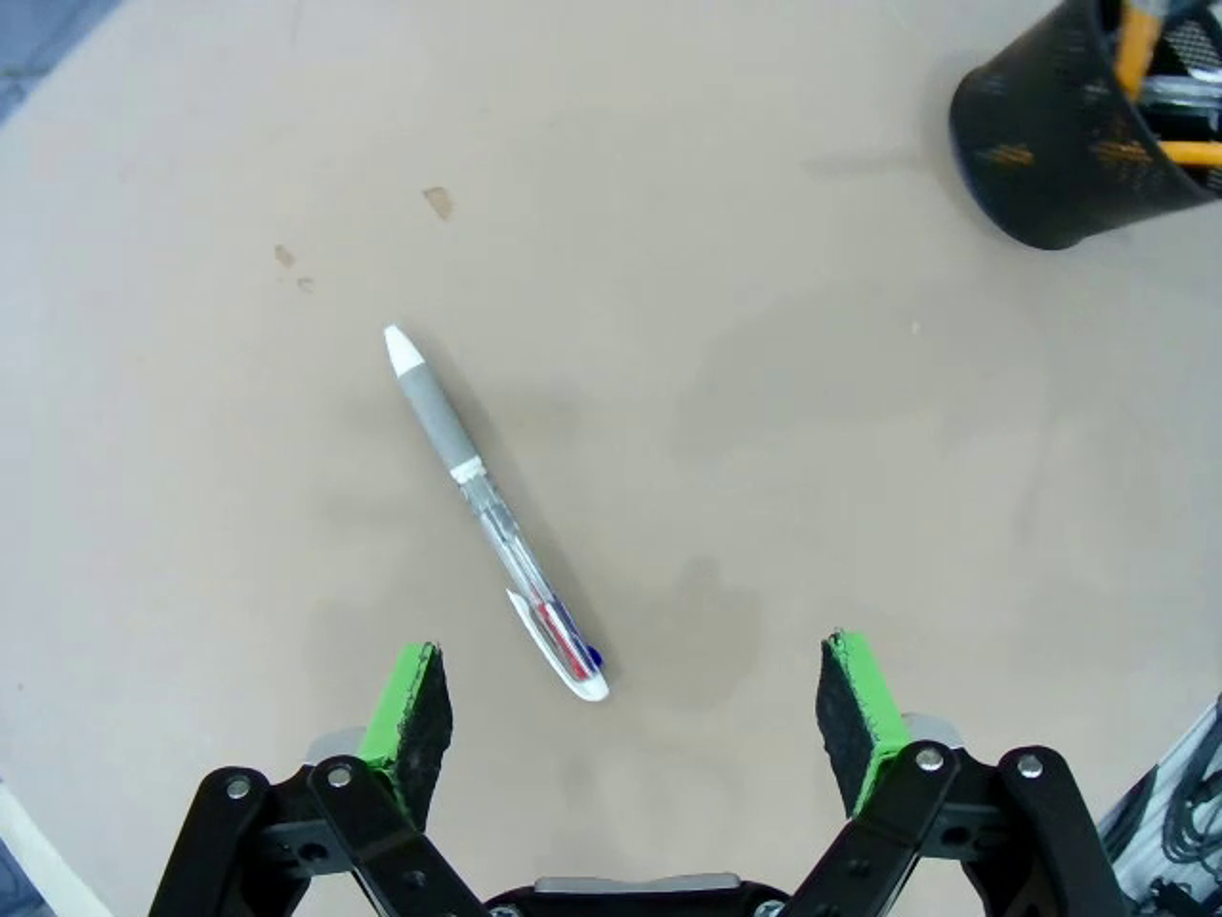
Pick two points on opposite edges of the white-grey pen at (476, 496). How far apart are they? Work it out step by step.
Physical size ≈ 13.9 cm
Edges: (385, 341), (596, 700)
Size in the image = √((596 - 385)² + (700 - 341)²) = 416 px
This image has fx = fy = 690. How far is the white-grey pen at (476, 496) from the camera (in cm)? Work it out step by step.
Distance = focal length · physical size / size in the image = 690 · 13.9 / 416 = 23.1 cm
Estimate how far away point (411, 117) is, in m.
0.212
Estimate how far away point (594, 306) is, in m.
0.221
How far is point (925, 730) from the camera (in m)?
0.104
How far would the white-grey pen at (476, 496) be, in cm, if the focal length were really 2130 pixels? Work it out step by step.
Distance = focal length · physical size / size in the image = 2130 · 13.9 / 416 = 71.2 cm
